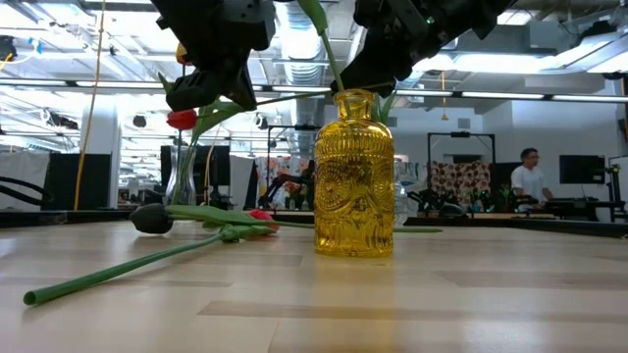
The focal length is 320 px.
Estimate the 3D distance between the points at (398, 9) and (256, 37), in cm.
14.4
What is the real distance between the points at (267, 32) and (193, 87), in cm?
9.7
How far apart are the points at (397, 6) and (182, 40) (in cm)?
22.9
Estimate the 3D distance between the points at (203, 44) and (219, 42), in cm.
2.1
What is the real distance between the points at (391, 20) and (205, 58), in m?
0.22
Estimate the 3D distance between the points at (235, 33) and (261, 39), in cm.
2.8
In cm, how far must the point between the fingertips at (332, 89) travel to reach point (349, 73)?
3.2
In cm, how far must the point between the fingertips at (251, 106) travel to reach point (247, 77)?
4.1
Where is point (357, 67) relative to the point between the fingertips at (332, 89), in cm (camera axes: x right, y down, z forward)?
2.9, -2.0, -2.4
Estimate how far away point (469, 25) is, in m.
0.40
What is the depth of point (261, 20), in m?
0.32
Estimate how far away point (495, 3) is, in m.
0.40
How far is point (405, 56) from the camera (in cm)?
36.6
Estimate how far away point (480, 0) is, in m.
0.38
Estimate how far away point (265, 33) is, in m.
0.33
